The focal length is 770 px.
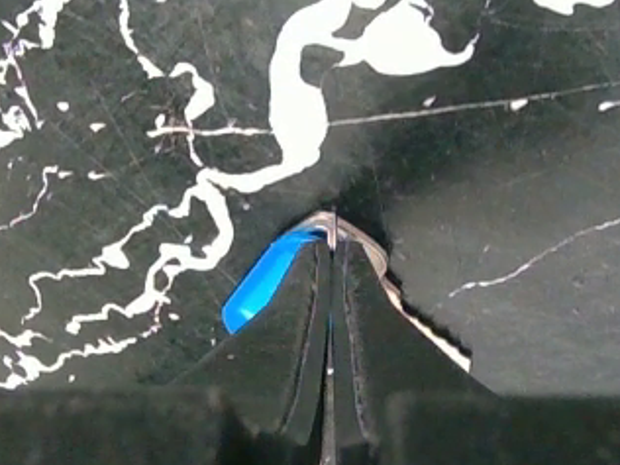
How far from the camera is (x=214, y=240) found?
17.6 centimetres

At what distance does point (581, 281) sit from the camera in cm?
14.8

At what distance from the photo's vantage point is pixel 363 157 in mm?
146

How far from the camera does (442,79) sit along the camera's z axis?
0.129m

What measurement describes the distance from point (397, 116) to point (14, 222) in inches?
4.30

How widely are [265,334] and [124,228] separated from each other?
96mm

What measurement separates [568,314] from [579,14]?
65 millimetres

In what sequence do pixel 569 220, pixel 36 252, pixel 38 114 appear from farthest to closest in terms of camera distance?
pixel 36 252 → pixel 38 114 → pixel 569 220

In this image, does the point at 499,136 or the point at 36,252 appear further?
the point at 36,252

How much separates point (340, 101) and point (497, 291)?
0.170 ft

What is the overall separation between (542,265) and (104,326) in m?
0.121

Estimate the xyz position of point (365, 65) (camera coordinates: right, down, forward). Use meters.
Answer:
(0.010, -0.029, 0.133)

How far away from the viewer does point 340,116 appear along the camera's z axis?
14.2cm

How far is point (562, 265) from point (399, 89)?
4.8 centimetres

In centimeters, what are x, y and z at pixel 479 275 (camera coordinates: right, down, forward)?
(3.4, 0.9, 15.6)

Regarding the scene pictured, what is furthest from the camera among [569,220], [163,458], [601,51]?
[569,220]

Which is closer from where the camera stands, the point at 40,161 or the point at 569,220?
the point at 569,220

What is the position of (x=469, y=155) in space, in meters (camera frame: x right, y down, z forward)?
(0.029, -0.014, 0.138)

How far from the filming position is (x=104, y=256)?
193 mm

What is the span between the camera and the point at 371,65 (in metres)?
0.132

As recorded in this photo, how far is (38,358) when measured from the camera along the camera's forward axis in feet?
0.776

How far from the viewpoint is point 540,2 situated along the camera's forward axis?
0.115 meters
